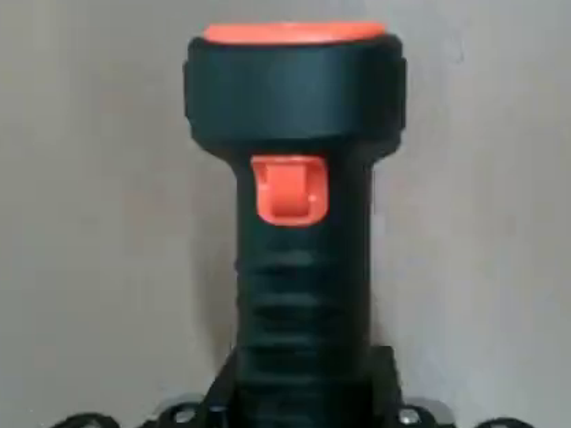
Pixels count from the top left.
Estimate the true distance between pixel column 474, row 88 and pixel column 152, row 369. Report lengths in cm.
17.0 cm.
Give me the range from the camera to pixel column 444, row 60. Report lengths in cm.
19.0 cm.
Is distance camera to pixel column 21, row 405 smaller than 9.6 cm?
No.
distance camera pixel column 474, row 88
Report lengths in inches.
7.5 in.
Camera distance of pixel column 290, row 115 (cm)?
10.5 cm.
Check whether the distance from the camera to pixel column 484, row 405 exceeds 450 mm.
No.
